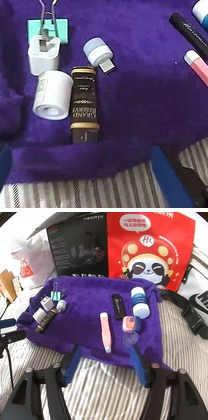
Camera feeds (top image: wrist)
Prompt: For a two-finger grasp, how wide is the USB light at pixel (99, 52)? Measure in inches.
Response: 0.9 inches

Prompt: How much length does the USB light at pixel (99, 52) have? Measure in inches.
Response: 1.4 inches

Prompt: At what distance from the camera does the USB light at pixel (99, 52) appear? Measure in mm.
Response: 207 millimetres

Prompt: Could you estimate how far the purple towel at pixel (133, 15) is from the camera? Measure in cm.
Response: 27.8 centimetres

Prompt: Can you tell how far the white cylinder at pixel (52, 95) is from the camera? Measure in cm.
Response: 17.0 centimetres

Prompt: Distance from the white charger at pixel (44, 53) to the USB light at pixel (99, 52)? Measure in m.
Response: 0.052 metres

